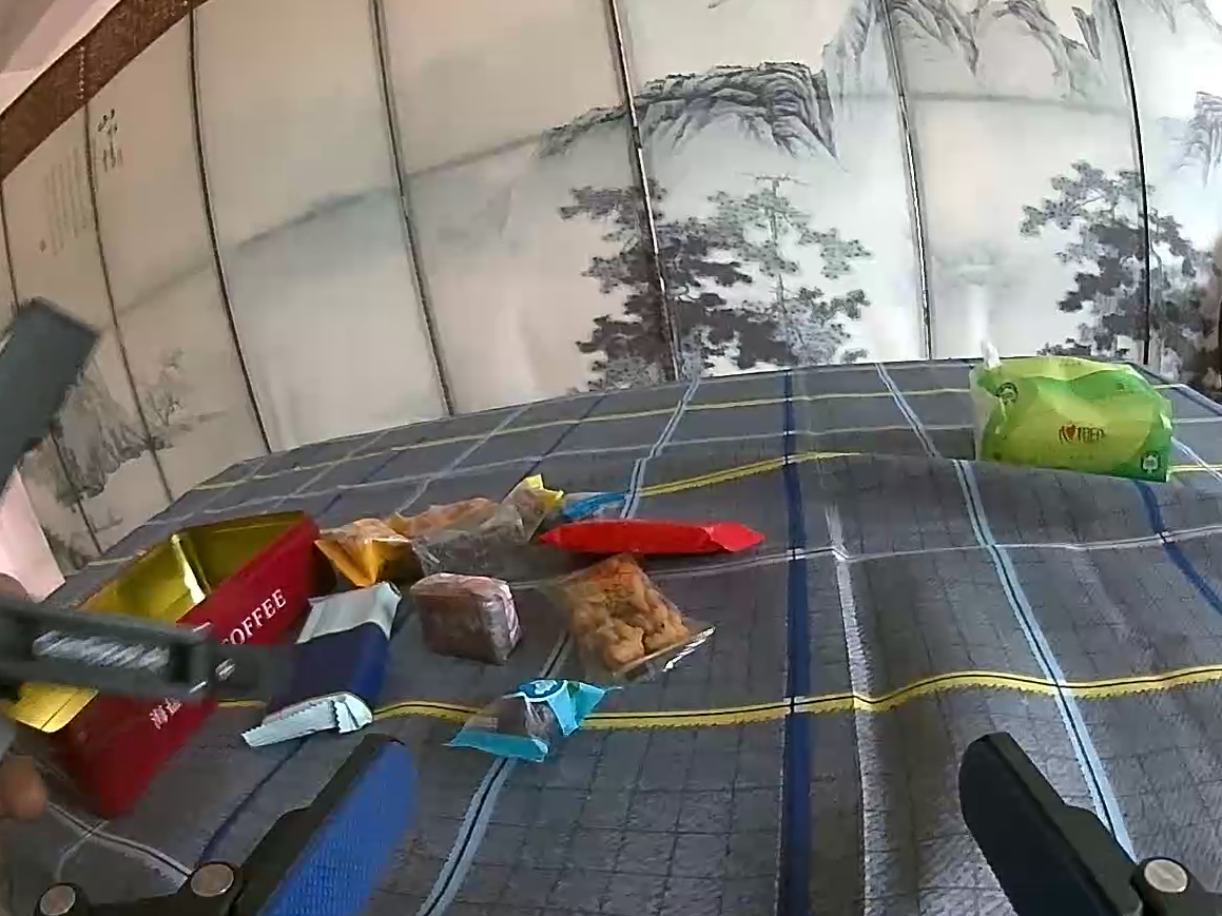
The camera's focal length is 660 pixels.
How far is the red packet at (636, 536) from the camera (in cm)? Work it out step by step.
Real size ≈ 12.3 cm
Edge pixels: (540, 536), (763, 536)
Apparent size = 763 - 540 = 223 px
Distance from the camera = focal length · real size / apparent size = 660 · 12.3 / 223 = 36.4 cm
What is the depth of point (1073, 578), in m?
0.280
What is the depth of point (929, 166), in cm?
97.7
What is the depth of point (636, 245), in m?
1.087
